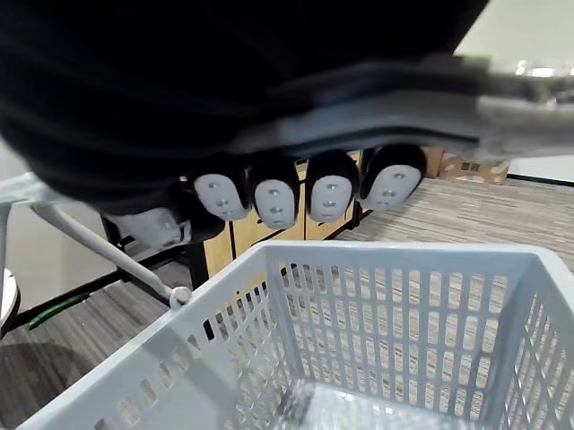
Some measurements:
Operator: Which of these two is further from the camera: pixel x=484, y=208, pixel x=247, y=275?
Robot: pixel x=484, y=208
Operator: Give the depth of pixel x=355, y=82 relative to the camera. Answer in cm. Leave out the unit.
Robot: 5.5
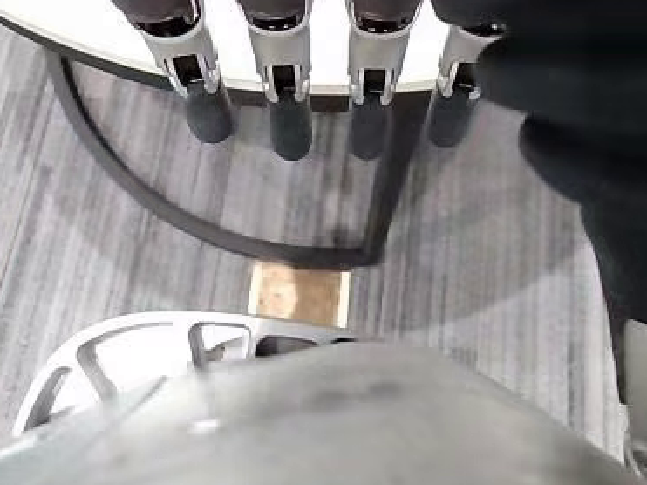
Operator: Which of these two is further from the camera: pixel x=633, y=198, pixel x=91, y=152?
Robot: pixel x=91, y=152
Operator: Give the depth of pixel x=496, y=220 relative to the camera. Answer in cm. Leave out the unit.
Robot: 63.1
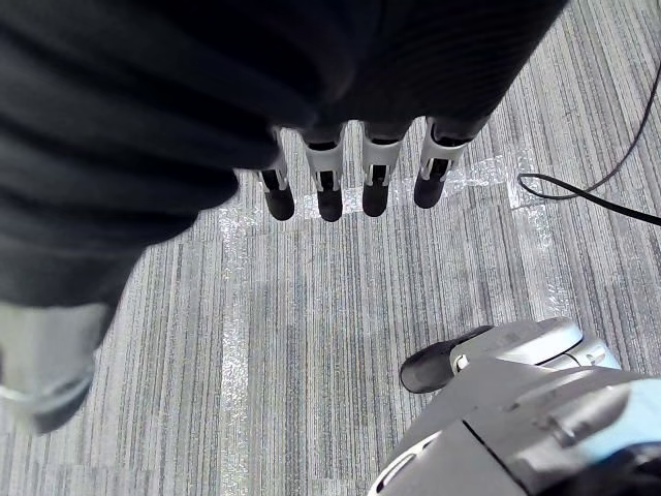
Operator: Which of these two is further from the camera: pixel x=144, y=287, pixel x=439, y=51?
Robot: pixel x=144, y=287
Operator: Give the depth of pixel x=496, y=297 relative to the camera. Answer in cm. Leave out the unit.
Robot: 55.9
